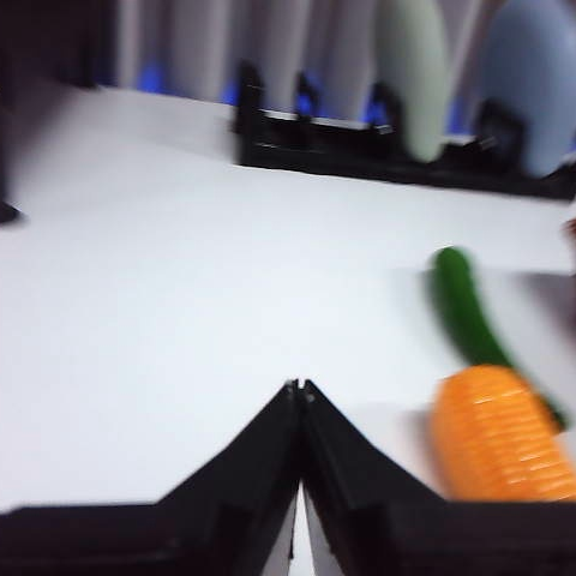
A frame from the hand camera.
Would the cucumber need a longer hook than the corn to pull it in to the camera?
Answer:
yes
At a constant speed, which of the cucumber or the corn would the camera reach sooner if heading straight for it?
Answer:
the corn
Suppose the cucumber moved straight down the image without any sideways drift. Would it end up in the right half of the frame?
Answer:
yes
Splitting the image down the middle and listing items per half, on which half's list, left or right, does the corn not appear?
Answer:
left
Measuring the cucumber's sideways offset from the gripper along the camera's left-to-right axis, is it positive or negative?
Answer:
positive
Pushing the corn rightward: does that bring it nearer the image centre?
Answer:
no
